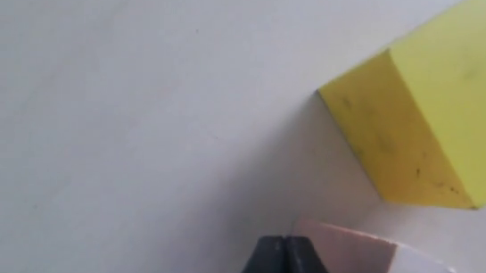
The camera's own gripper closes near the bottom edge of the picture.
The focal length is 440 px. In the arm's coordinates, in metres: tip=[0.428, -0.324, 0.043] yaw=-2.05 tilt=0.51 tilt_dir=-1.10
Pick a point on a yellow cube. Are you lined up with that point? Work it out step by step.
Yellow cube: at (452, 111)
Where the gripper would land: (239, 237)
Gap right in the image ≈ 0.057 m
Gap up in the image ≈ 0.046 m
Image right, in the arm's axes = (cos(yaw), sin(yaw)) = (cos(-2.05), sin(-2.05)) = (-0.461, -0.887)
Image up, in the arm's axes = (-sin(yaw), cos(yaw)) = (0.887, -0.461)
Move = gap right × image right + gap up × image up = 0.057 × (-0.461, -0.887) + 0.046 × (0.887, -0.461) = (0.015, -0.072) m
New position = tip + move = (0.428, -0.324) + (0.015, -0.072) = (0.443, -0.396) m
Distance to move = √(0.015² + (-0.072)²) = 0.074 m
Lined up (within 0.02 m)? 0.074 ≥ 0.02, so no
